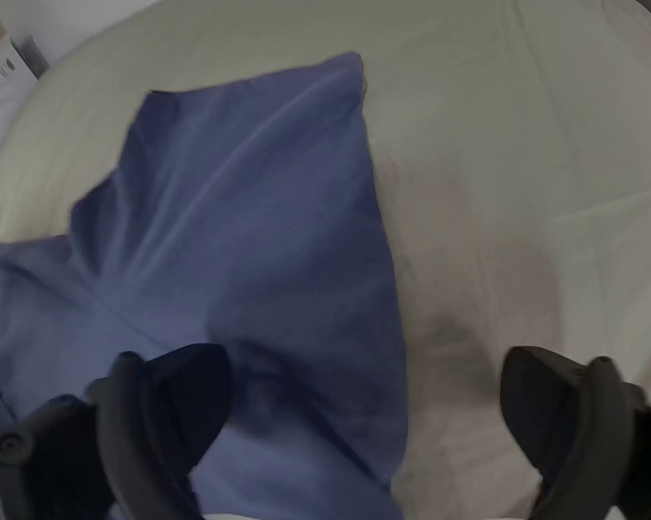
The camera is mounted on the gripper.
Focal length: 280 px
**Question:** What is the depth value of point (232, 122)? I need it in centimetres. Leave out the unit.
**Answer:** 16.0

**Question:** Give me the depth of point (262, 75). I need it in centimetres. Leave out the unit.
**Answer:** 17.0

**Question:** From where this photo was taken, how far away is point (402, 187)? I need it in centimetres. Leave out the unit.
**Answer:** 12.3

**Question:** What distance separates point (174, 44) from the camera? I need it in centimetres. Leave out the unit.
**Answer:** 24.3

